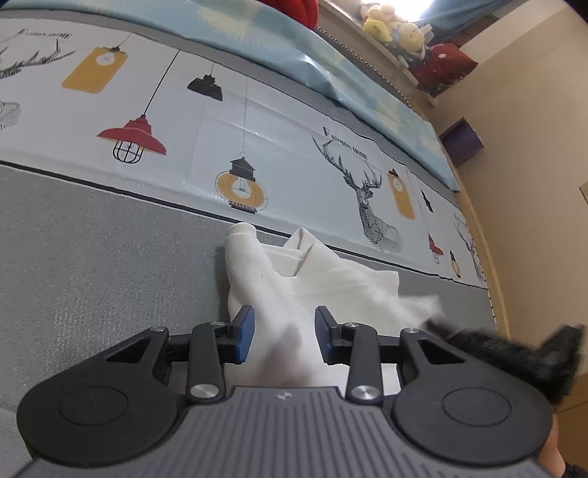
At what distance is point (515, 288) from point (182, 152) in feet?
4.604

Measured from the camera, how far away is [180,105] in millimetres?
303

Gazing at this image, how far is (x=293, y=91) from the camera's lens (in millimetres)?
499

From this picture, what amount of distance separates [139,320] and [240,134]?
0.889ft

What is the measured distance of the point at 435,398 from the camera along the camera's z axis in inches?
2.09

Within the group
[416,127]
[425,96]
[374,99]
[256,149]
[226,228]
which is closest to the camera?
[226,228]

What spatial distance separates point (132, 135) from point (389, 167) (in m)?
0.558

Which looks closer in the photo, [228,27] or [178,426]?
[178,426]

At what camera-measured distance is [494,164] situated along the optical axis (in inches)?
43.79

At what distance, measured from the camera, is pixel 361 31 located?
95.0 centimetres

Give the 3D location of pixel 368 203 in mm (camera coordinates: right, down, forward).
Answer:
(144, -79, 469)

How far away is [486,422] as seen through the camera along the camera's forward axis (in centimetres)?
4.1

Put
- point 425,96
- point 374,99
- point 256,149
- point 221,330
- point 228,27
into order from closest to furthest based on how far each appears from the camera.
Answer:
point 221,330
point 256,149
point 228,27
point 374,99
point 425,96

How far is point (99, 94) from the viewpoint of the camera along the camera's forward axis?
0.233 meters

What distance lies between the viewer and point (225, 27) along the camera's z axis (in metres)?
0.426

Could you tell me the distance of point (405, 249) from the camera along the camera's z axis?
0.485 metres

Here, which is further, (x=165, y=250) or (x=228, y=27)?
(x=228, y=27)

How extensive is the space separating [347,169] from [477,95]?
1.374 m

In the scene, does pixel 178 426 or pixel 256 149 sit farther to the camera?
pixel 256 149

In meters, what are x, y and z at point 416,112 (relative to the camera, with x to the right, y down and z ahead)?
(0.685, -0.718, 1.209)

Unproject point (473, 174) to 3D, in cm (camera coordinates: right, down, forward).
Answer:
(103.5, -40.8, 122.9)

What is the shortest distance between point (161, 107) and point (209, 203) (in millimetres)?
150

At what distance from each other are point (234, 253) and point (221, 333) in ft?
0.400
